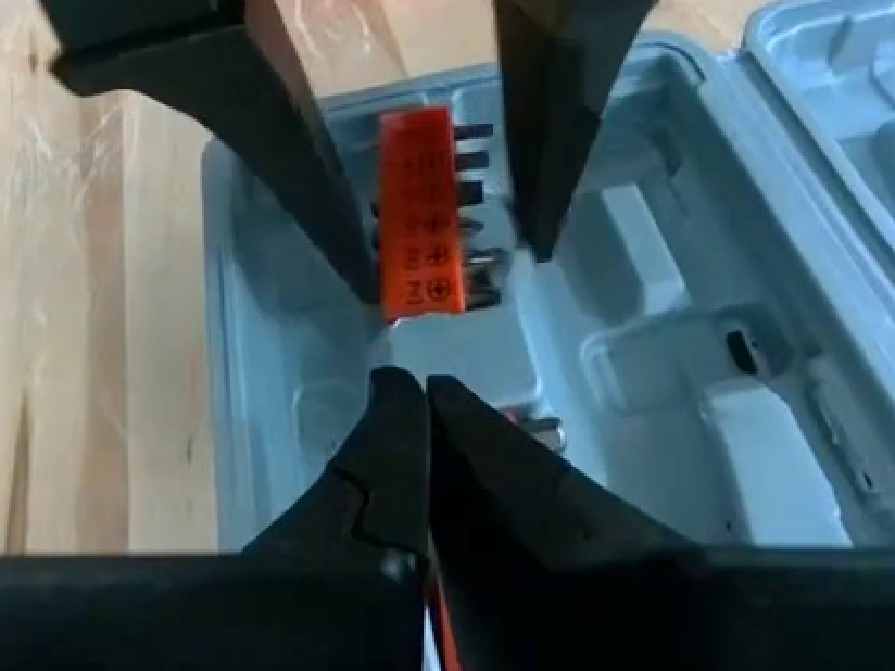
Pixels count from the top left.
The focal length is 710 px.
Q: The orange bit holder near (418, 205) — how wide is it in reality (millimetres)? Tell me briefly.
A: Probably around 18 mm.
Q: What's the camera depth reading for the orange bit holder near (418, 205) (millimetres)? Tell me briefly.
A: Depth: 160 mm.
